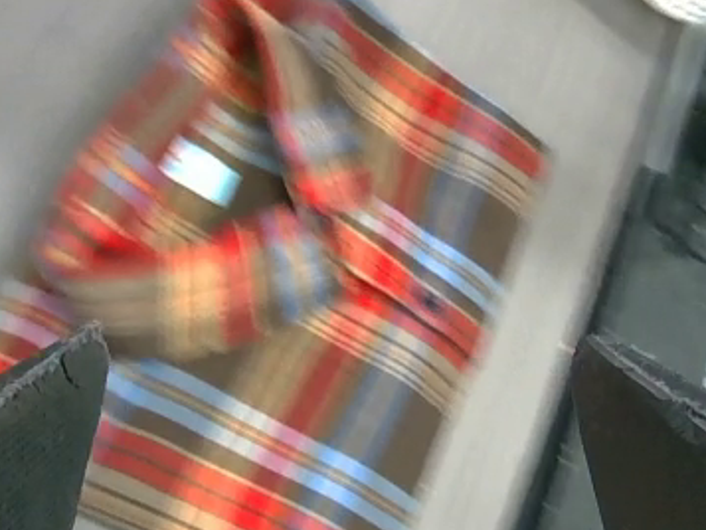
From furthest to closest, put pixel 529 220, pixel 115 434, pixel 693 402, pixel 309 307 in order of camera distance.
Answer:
1. pixel 529 220
2. pixel 309 307
3. pixel 115 434
4. pixel 693 402

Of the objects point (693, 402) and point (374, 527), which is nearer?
point (693, 402)

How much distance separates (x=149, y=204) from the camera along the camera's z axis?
33.7 centimetres

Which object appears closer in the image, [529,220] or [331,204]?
[331,204]

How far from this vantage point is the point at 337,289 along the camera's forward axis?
1.204 ft

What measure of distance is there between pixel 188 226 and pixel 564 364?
264 mm

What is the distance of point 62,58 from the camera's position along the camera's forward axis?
0.375m

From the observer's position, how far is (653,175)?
0.560m

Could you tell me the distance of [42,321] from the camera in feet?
1.049

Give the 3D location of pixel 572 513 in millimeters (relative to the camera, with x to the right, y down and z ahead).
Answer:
(133, 151, 471)

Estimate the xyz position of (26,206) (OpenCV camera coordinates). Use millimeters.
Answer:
(-149, -27, 355)

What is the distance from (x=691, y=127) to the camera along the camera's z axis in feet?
1.920

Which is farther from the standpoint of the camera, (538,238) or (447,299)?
(538,238)

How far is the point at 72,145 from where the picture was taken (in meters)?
0.370

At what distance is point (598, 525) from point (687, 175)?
0.865 ft

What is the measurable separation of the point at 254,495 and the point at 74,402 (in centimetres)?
21.4

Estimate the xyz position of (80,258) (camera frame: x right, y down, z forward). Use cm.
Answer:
(-11.1, -0.3, 31.8)

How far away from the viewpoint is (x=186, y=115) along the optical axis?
1.178 ft

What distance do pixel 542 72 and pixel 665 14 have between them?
15.4cm

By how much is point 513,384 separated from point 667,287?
15.8 centimetres

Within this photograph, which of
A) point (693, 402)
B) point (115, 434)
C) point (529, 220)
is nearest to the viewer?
point (693, 402)

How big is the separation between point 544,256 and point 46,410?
0.417 meters

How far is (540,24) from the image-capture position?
0.538m
